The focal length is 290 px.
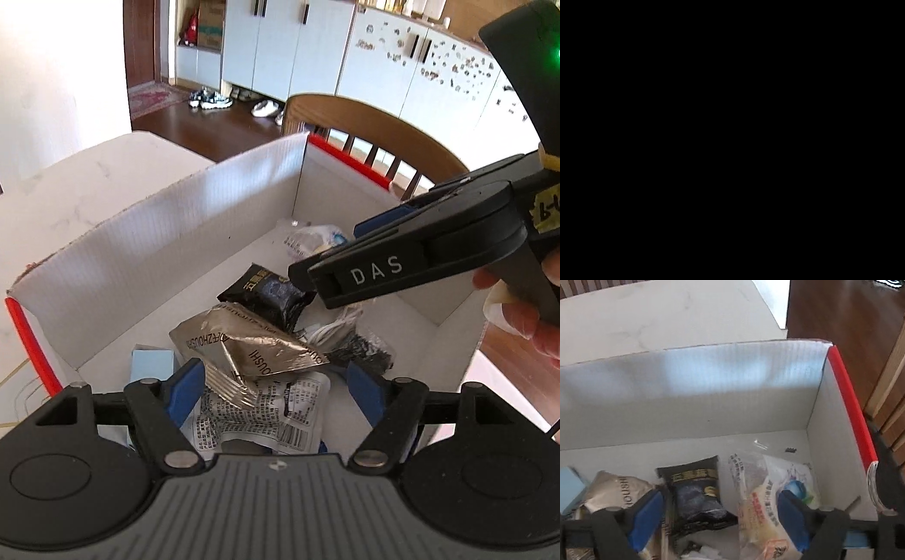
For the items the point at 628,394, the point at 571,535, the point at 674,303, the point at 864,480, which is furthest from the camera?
the point at 674,303

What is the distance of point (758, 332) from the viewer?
36.9 cm

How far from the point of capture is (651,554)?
179mm

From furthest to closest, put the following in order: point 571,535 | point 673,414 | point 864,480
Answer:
1. point 673,414
2. point 864,480
3. point 571,535

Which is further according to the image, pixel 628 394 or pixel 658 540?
pixel 628 394

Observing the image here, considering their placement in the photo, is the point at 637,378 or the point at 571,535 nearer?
the point at 571,535

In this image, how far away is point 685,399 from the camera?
23.0cm

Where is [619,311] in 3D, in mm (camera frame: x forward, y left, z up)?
(413, 176, 172)

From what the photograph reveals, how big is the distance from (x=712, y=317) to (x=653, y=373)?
217 mm

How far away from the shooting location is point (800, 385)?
227mm

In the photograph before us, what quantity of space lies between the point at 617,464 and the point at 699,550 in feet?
0.384

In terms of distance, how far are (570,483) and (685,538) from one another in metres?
0.109

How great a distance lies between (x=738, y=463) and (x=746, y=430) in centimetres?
7.0

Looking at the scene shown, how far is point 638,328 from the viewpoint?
384 millimetres

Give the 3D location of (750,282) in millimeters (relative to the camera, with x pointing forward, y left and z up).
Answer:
(446, -31, 229)

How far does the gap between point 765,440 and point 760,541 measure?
0.364 feet

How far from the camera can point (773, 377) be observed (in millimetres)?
218

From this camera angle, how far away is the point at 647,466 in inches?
10.29

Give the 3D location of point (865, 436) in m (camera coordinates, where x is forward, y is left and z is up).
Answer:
(0.151, -0.075, -0.009)

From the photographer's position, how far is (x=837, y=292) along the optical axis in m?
1.807

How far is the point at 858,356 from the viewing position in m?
1.440

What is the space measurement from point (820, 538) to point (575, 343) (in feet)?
1.381

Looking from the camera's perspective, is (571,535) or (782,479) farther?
(782,479)
